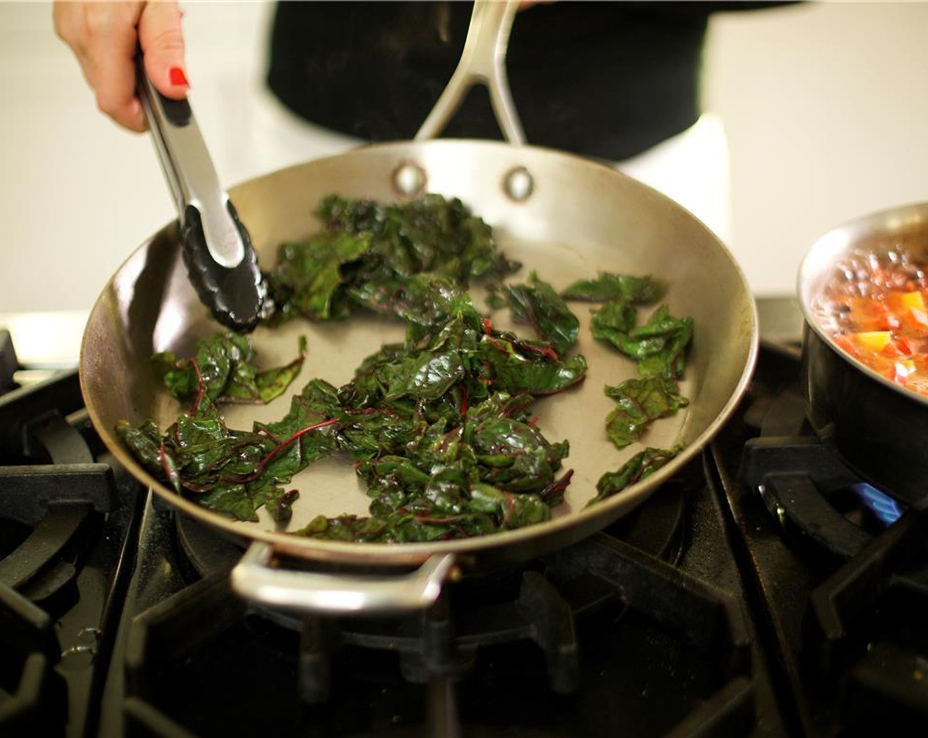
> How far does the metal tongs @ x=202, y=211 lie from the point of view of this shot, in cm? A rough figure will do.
73 cm
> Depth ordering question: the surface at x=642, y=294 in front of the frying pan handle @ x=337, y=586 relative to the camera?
no
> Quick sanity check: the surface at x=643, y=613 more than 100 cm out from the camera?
no
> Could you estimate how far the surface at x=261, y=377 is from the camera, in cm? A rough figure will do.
73 cm
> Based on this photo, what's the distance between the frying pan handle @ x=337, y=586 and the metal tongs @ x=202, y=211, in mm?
287 mm
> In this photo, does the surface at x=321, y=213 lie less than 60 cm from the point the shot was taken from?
no
